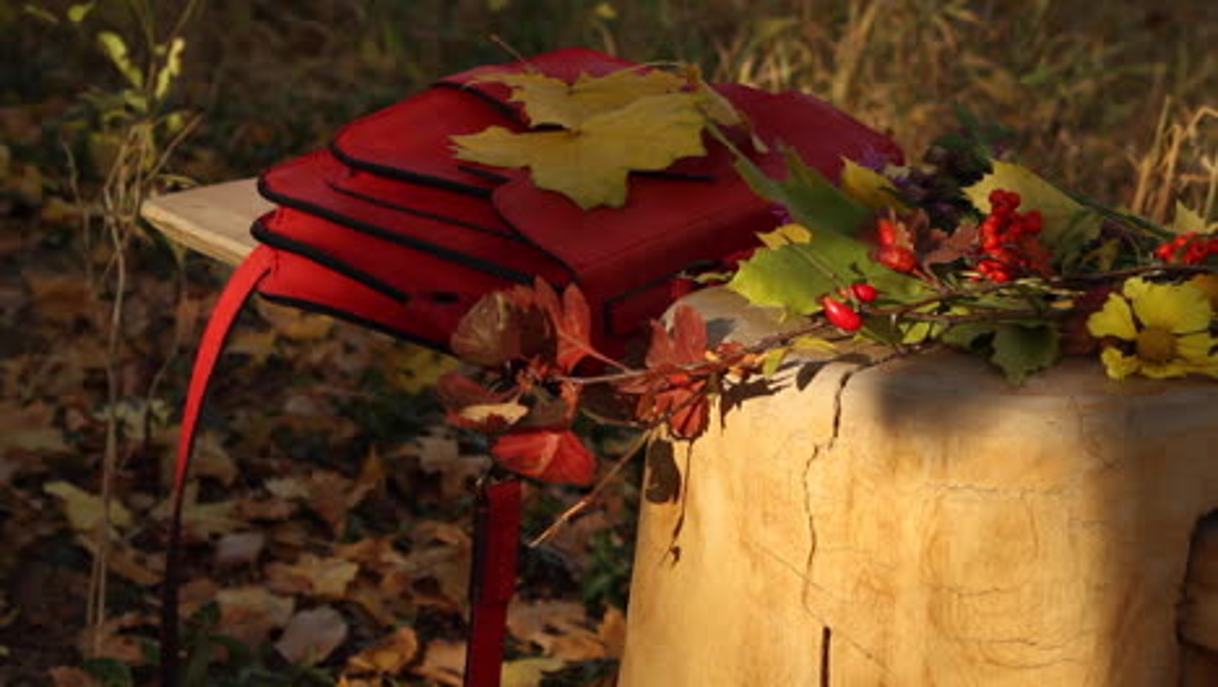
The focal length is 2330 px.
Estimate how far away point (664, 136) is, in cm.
142.1
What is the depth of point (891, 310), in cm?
124.2
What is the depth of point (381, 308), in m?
1.411
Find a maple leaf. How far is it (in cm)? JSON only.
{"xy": [597, 147], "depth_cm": 141.3}
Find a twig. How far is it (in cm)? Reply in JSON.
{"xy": [592, 493], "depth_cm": 136.2}
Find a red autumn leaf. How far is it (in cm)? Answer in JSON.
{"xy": [672, 383], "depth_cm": 127.3}
